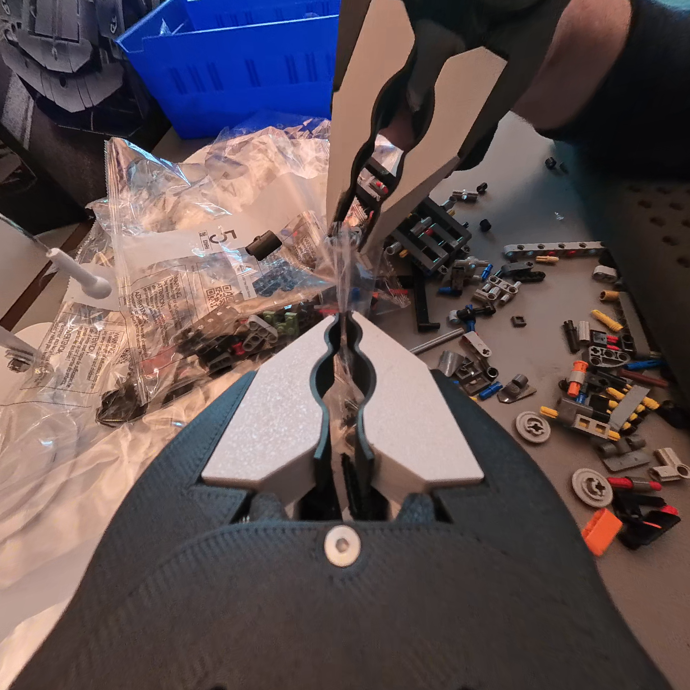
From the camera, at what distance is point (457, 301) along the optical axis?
0.23 metres

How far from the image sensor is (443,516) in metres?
0.06

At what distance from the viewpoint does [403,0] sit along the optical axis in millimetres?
129

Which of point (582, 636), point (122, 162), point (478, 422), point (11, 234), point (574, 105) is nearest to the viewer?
point (582, 636)

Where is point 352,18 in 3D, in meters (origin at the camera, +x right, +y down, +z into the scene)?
(0.003, -0.145, 0.128)

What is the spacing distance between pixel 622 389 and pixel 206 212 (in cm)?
33.4

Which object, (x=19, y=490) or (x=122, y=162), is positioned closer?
(x=19, y=490)

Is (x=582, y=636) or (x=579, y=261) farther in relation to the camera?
(x=579, y=261)

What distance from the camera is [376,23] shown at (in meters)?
0.13

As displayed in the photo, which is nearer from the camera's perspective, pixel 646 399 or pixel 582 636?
pixel 582 636

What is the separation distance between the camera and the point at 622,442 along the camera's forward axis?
16.4 cm

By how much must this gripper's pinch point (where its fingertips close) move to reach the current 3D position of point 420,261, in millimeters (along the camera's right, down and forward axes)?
(61, -52, 80)

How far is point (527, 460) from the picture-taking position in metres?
0.07

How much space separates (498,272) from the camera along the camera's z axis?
0.23 metres

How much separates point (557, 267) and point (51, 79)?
19.80 inches

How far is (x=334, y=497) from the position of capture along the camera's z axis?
0.538 ft

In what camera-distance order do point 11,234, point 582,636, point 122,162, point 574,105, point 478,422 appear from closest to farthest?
point 582,636 → point 478,422 → point 574,105 → point 122,162 → point 11,234

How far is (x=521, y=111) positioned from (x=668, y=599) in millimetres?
310

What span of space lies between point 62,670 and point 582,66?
340mm

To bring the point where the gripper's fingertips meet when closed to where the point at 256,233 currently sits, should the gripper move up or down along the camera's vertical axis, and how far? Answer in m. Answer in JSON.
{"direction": "up", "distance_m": 0.074}

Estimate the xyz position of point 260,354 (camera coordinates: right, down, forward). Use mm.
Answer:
(-57, 7, 197)

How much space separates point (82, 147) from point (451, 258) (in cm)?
40.6

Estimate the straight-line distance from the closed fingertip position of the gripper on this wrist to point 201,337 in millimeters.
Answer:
104

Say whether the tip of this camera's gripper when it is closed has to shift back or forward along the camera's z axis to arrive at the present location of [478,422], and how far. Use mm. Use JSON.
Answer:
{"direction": "back", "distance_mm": 75}

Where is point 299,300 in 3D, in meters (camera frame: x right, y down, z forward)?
(-0.031, -0.031, 0.200)

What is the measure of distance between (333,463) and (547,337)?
17.3 cm

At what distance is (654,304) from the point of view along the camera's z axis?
0.633ft
